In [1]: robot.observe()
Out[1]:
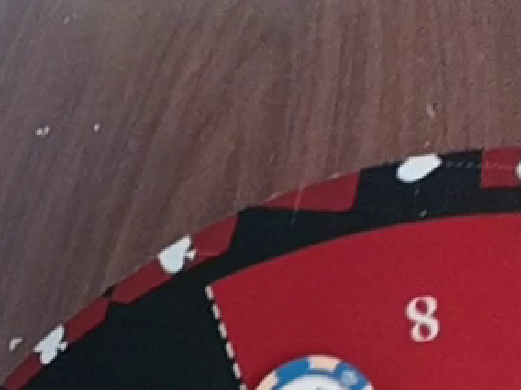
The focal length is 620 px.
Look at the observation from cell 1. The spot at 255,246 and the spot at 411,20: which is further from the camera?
The spot at 411,20
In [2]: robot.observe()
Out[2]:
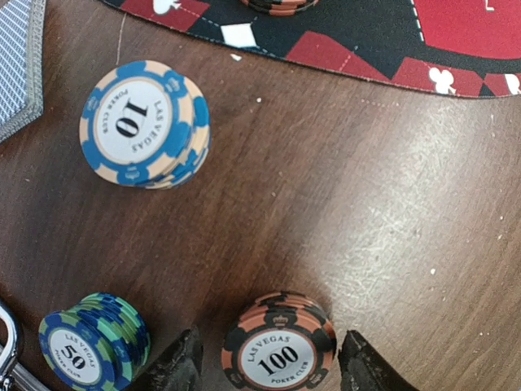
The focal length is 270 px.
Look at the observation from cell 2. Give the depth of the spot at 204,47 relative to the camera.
Around 10.0 centimetres
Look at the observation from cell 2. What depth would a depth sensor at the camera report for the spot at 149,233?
Around 10.3 centimetres
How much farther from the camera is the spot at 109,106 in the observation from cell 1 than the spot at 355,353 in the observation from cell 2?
20.9 centimetres
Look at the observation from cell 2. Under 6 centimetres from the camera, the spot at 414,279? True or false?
False
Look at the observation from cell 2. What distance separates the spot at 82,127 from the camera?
Around 7.3 centimetres
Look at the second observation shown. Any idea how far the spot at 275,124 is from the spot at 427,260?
Around 8.8 centimetres
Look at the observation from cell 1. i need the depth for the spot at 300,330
Around 19.0 centimetres
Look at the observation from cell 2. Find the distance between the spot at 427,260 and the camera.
Around 10.7 centimetres
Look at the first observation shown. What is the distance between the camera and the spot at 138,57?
Around 29.7 centimetres
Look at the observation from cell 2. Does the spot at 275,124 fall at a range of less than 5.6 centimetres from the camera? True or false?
False
